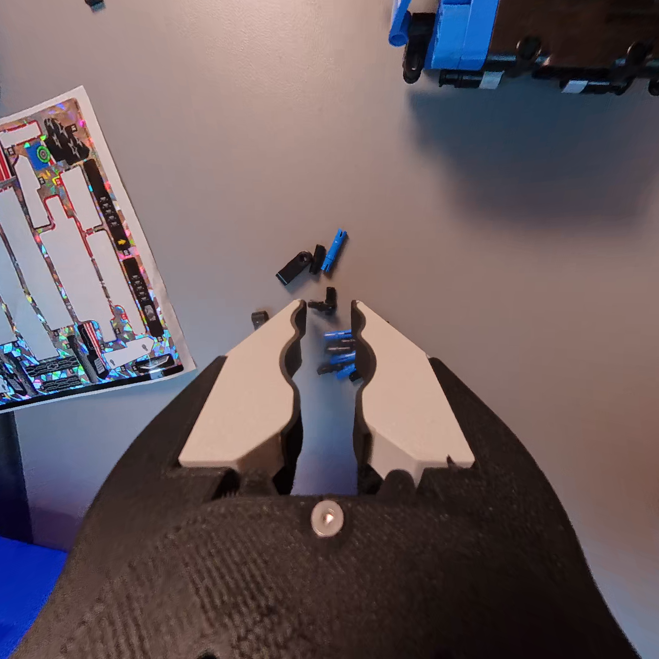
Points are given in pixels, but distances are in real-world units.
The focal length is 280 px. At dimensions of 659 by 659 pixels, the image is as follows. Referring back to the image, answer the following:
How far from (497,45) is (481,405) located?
111 mm

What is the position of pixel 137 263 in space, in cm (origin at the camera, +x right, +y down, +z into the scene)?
(-11.5, -3.9, 16.5)

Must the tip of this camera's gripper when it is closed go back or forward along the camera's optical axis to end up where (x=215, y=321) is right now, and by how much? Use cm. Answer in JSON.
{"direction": "forward", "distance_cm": 2.0}

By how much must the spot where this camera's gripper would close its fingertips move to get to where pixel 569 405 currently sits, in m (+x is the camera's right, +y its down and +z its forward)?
(0.145, 0.060, 0.014)

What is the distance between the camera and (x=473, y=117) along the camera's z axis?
131 mm

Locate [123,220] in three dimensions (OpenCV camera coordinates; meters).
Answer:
(-0.119, -0.063, 0.159)

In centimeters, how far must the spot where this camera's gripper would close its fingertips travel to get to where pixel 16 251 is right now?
19.5

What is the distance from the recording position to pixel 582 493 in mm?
182

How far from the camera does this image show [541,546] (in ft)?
0.164

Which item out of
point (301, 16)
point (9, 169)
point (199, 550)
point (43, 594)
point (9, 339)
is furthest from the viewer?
point (43, 594)

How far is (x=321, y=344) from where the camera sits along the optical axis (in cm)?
17.1

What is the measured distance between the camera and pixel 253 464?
6.5 centimetres

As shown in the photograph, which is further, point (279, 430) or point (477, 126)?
point (477, 126)

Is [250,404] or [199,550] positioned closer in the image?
[199,550]

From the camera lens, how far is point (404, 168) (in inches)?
5.52

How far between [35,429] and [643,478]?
0.424m

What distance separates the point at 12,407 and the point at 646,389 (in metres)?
0.420

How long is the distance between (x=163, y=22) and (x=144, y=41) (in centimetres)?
1.3

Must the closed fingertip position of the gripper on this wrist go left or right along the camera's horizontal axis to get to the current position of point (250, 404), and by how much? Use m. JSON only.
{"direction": "left", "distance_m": 0.022}

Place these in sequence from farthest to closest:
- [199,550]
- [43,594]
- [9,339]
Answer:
[43,594], [9,339], [199,550]

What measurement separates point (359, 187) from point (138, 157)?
0.397 feet

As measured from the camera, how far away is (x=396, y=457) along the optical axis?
2.59 inches

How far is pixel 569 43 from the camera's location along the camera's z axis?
8.5 cm

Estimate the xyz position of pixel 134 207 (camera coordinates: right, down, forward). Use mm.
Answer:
(-112, -70, 158)

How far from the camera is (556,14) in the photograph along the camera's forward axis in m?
0.083

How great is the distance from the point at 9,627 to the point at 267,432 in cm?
30.0

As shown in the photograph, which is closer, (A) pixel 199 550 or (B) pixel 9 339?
(A) pixel 199 550
